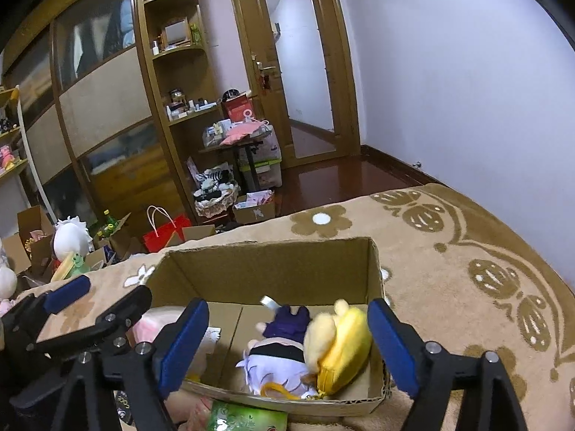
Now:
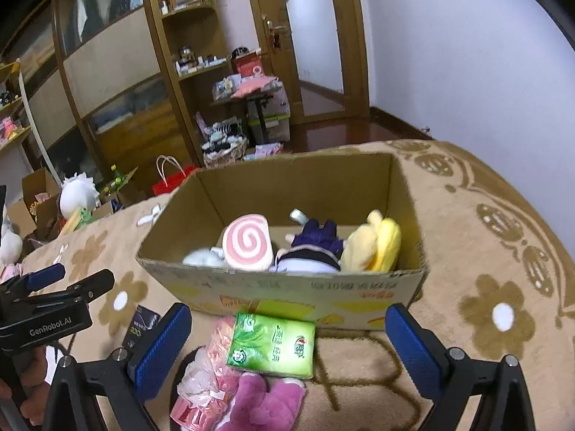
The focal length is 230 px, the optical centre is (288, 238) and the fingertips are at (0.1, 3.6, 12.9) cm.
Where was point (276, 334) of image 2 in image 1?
[248, 424]
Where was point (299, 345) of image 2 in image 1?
out of view
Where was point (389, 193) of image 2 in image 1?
[367, 276]
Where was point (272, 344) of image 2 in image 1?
out of view
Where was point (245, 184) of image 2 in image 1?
[218, 267]
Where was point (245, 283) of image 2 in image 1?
[211, 390]
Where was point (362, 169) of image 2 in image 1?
[337, 255]
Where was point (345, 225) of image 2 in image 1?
[321, 305]
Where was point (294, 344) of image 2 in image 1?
out of view
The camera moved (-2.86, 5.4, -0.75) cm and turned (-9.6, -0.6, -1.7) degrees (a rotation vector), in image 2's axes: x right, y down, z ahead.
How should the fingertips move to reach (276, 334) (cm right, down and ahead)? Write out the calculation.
In image 1: (248, 424)
Lens distortion: too large to triangulate
Depth ≈ 18.9 cm
Right of the camera ≈ -1.1 cm
Down from the camera ≈ 8.4 cm
Offset = (right, down, depth) - fingertips = (-1.1, 8.4, 18.9) - (0.1, 3.6, 12.9) = (-1.2, 4.8, 6.0) cm
Between the fingers? no
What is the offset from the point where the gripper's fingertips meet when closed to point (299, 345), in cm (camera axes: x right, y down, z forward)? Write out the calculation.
In image 1: out of view, so can't triangulate
Depth ≈ 18.3 cm
Right of the camera ≈ 1.0 cm
Down from the camera ≈ 9.2 cm
Offset = (right, down, depth) - fingertips = (1.0, 9.2, 18.3) - (0.1, 3.6, 12.9) = (0.9, 5.6, 5.4) cm
Between the fingers? no
